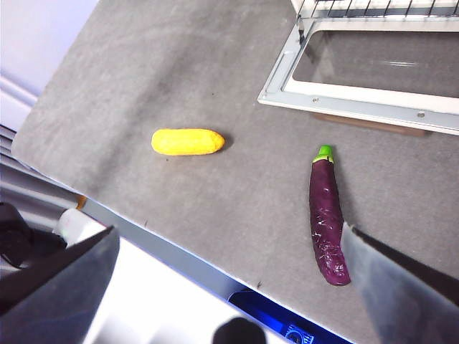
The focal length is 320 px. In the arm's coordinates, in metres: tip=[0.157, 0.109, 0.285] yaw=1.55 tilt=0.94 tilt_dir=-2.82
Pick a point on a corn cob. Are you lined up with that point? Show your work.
Corn cob: at (188, 140)
Going straight down, the gripper lands at: (343, 311)
Gap right in the image ≈ -0.185 m
Gap up in the image ≈ 0.238 m
Image right, in the arm's axes = (cos(yaw), sin(yaw)) = (cos(1.55), sin(1.55)) = (0.021, 1.000)
Image up, in the arm's axes = (-sin(yaw), cos(yaw)) = (-1.000, 0.021)
Move = gap right · image right + gap up · image up = -0.185 · (0.021, 1.000) + 0.238 · (-1.000, 0.021) = (-0.242, -0.180) m
Target = tip + move = (0.157, 0.109) + (-0.242, -0.180) = (-0.085, -0.071) m
Length of the move = √((-0.242)² + (-0.180)²) = 0.302 m
Lined up (within 0.02 m)? 0.302 ≥ 0.02, so no
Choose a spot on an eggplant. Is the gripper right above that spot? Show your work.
Eggplant: at (328, 216)
Going straight down, the gripper lands at: (343, 311)
Gap right in the image ≈ 0.004 m
Gap up in the image ≈ 0.091 m
Image right, in the arm's axes = (cos(yaw), sin(yaw)) = (cos(1.55), sin(1.55)) = (0.021, 1.000)
Image up, in the arm's axes = (-sin(yaw), cos(yaw)) = (-1.000, 0.021)
Move = gap right · image right + gap up · image up = 0.004 · (0.021, 1.000) + 0.091 · (-1.000, 0.021) = (-0.091, 0.006) m
Target = tip + move = (0.157, 0.109) + (-0.091, 0.006) = (0.066, 0.115) m
Length of the move = √((-0.091)² + 0.006²) = 0.091 m
Lined up (within 0.02 m)? 0.091 ≥ 0.02, so no
